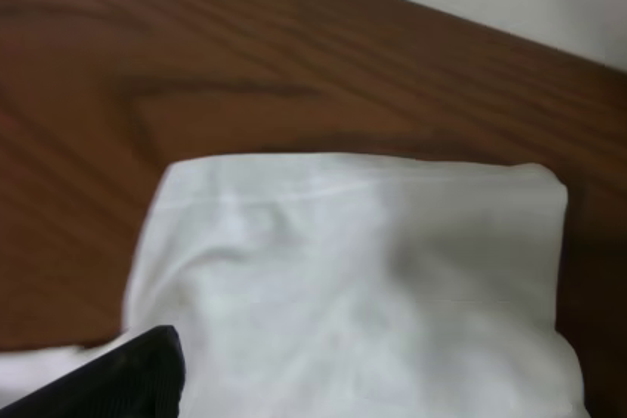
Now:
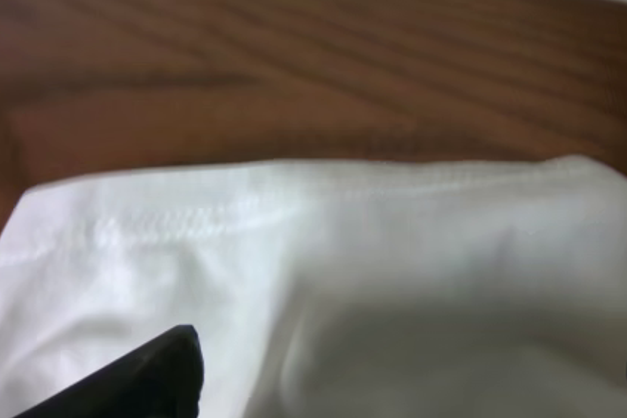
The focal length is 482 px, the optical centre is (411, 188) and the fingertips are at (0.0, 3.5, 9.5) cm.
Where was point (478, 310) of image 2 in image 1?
[469, 257]
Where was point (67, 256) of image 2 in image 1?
[201, 207]
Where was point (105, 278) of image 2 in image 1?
[226, 223]
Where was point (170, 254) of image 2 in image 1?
[267, 210]
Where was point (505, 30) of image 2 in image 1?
[496, 71]
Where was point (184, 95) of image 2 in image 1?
[269, 99]
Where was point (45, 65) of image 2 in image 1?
[162, 68]
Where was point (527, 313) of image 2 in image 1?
[498, 262]
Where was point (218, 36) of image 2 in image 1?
[291, 57]
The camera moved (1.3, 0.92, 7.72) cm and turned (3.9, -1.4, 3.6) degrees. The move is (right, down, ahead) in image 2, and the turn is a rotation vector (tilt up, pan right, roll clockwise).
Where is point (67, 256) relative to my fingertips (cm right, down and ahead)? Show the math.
In image 1: (201, 207)
Lens distortion: small
With the camera's turn undone = (201, 207) rotated by (-3.9, 1.4, -3.6) degrees = (216, 252)
Shift in x = 216 - 67 = 149 px
Pixels from centre = 216 - 411 = -195 px
Depth = (focal length * move right - pixels from centre * move ahead) / shift = (482 * 1.3 - (-195) * 7.72) / 149 = (626.6 - (-1505.4)) / 149 = 2132 / 149 = 14.3 cm
Right of the camera = (x - centre x) * depth / focal length = (67 - 411) * 14.3 / 482 = -10.2 cm
Down from the camera = (y - centre y) * depth / focal length = (256 - 188) * 14.3 / 482 = 2.0 cm
Offset = (right, down, depth) - fingertips = (-10.2, 2.0, 14.3) - (0.0, 3.5, 9.5) = (-10.2, -1.5, 4.8) cm
Would closing now pinch that exact spot? no
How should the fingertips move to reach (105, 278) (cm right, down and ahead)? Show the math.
In image 1: (226, 223)
Lens distortion: small
With the camera's turn undone = (226, 223) rotated by (-3.9, 1.4, -3.6) degrees = (242, 267)
Shift in x = 242 - 105 = 137 px
Pixels from centre = 242 - 411 = -169 px
Depth = (focal length * move right - pixels from centre * move ahead) / shift = (482 * 1.3 - (-169) * 7.72) / 137 = (626.6 - (-1304.68)) / 137 = 1931.28 / 137 = 14.1 cm
Right of the camera ≈ -9.1 cm
Down from the camera ≈ 2.7 cm
Offset = (right, down, depth) - fingertips = (-9.1, 2.7, 14.1) - (0.0, 3.5, 9.5) = (-9.1, -0.8, 4.6) cm
Would closing now pinch that exact spot? no
